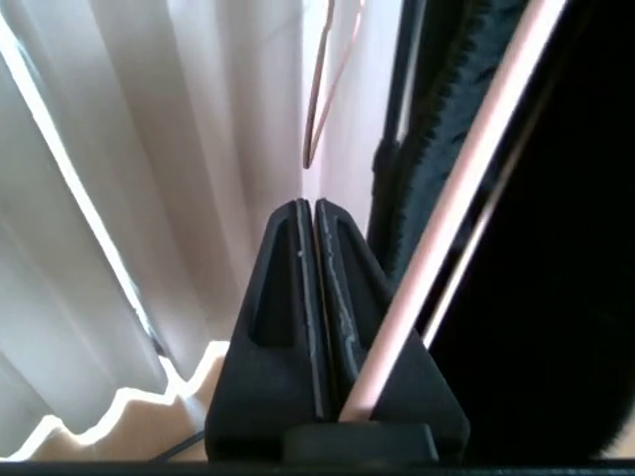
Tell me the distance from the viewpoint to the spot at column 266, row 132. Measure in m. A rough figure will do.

0.81 m

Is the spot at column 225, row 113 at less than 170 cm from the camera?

yes

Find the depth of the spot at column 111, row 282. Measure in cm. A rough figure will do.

83 cm

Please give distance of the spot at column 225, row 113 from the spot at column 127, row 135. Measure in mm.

168 mm

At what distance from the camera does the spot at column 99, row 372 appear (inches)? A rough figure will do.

38 in

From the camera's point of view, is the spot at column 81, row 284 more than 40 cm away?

yes

